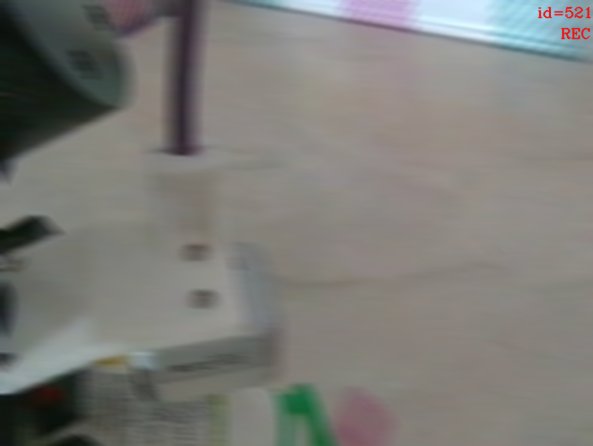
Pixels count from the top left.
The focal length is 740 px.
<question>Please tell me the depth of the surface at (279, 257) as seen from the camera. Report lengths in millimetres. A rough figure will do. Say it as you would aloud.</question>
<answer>Four hundred seventy millimetres.</answer>
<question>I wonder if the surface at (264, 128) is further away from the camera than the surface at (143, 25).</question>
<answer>No.</answer>
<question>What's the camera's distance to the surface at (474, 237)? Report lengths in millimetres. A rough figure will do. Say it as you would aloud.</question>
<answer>Four hundred fifty millimetres.</answer>
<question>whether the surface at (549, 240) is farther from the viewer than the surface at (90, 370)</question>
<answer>Yes.</answer>
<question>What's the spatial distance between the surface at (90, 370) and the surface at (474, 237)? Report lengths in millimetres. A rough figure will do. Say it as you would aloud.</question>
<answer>Two hundred sixty-eight millimetres.</answer>
